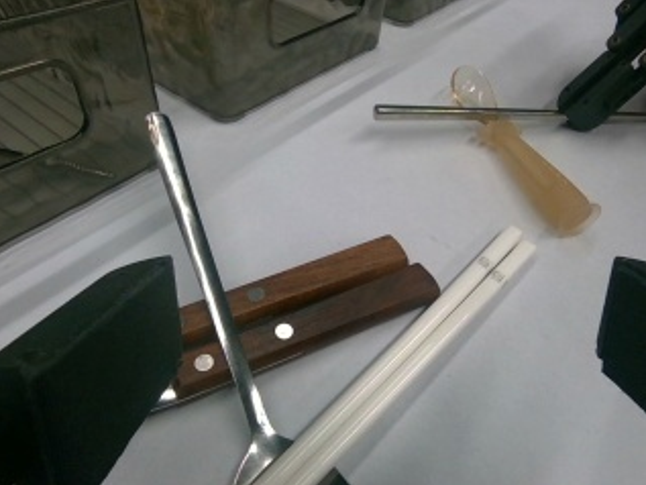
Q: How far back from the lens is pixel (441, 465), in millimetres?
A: 127
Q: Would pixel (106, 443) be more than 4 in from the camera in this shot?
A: no
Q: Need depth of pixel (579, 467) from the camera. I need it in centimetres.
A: 12.8
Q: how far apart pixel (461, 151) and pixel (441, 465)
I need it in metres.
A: 0.164
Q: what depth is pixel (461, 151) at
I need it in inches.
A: 9.3
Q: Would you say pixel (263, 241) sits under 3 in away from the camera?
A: no
